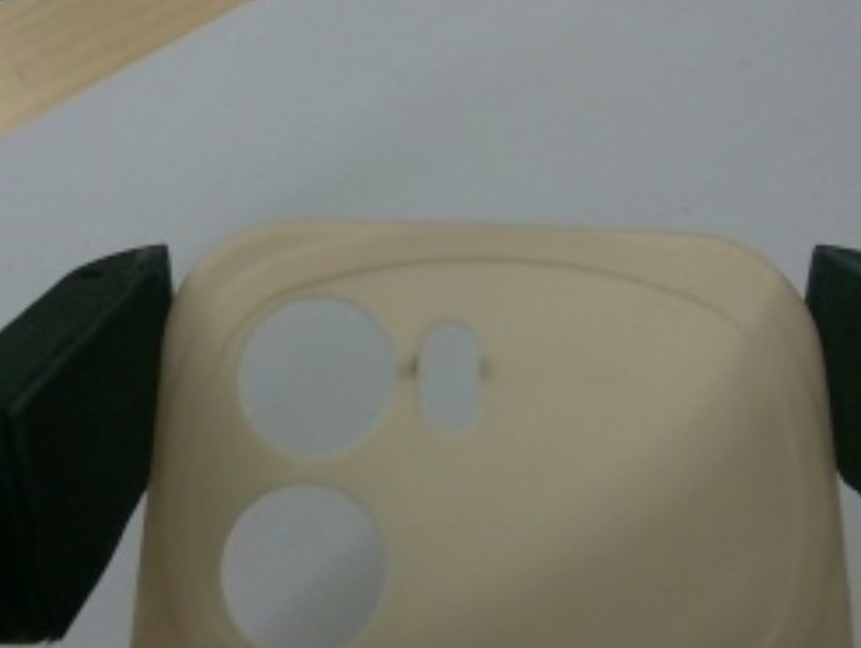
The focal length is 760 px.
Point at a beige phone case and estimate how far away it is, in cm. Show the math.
Pixel: (579, 502)
Opposite edges: (159, 437), (827, 437)
Apparent size = 827 − 159 = 668 px
True size ≈ 7.8 cm
Depth = focal length × true size ÷ apparent size = 760 × 7.8 ÷ 668 = 8.9 cm
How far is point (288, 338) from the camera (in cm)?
20.4
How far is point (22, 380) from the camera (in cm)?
6.6
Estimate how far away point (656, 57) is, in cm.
26.0
